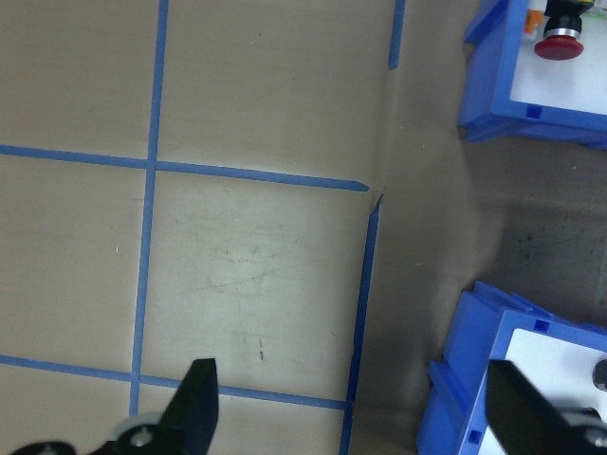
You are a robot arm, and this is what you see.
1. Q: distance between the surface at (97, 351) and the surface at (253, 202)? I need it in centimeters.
~23.8 cm.
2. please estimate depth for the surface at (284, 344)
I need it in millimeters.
~462 mm.
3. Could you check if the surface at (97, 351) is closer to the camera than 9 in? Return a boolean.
False
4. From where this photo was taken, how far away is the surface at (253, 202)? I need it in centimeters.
~45.2 cm.
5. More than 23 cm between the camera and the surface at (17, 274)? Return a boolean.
True
